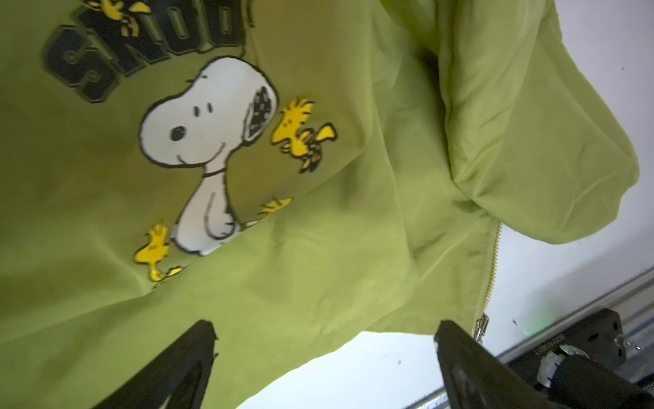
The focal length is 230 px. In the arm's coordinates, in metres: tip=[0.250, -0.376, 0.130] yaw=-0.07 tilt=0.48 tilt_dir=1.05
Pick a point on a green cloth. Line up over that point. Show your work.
Green cloth: at (462, 132)
Going straight down, the gripper lands at: (299, 266)
Offset right in the picture ≈ 0.120 m
Offset up in the picture ≈ 0.099 m
Picture right, in the arm's axes = (cos(yaw), sin(yaw)) = (cos(-0.07), sin(-0.07)) = (0.998, -0.070)
Picture up, in the arm's axes = (-sin(yaw), cos(yaw)) = (0.070, 0.998)
Move = offset right × picture right + offset up × picture up = 0.120 × (0.998, -0.070) + 0.099 × (0.070, 0.998) = (0.127, 0.090) m
Target = tip + move = (0.250, -0.376) + (0.127, 0.090) = (0.377, -0.286) m
Distance to move = √(0.127² + 0.090²) = 0.156 m
Lined up before moving (within 0.02 m)? 0.156 ≥ 0.02, so no
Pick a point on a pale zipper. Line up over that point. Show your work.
Pale zipper: at (482, 322)
Going straight down, the gripper lands at: (299, 266)
Offset right in the picture ≈ 0.203 m
Offset up in the picture ≈ -0.077 m
Picture right, in the arm's axes = (cos(yaw), sin(yaw)) = (cos(-0.07), sin(-0.07)) = (0.998, -0.070)
Picture up, in the arm's axes = (-sin(yaw), cos(yaw)) = (0.070, 0.998)
Move = offset right × picture right + offset up × picture up = 0.203 × (0.998, -0.070) + (-0.077) × (0.070, 0.998) = (0.197, -0.091) m
Target = tip + move = (0.250, -0.376) + (0.197, -0.091) = (0.447, -0.467) m
Distance to move = √(0.197² + (-0.091)²) = 0.217 m
Lined up before moving (within 0.02 m)? 0.217 ≥ 0.02, so no
